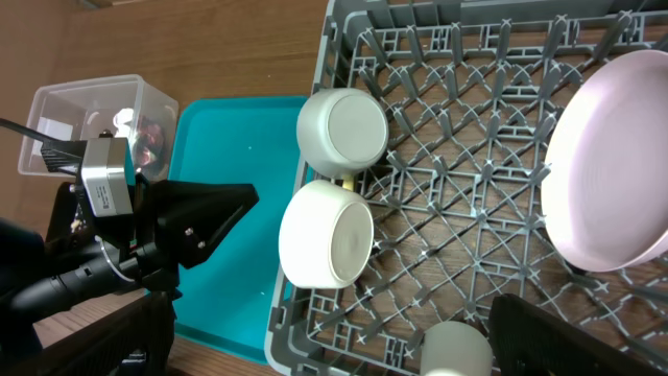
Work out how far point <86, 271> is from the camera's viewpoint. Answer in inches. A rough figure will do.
10
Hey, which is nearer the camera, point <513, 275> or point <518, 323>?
point <518, 323>
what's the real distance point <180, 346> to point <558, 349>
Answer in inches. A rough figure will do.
24
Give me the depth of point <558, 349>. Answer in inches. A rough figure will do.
3
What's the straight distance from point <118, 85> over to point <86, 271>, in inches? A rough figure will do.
19
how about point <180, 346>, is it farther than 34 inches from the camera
no
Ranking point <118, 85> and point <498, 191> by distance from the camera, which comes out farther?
point <118, 85>
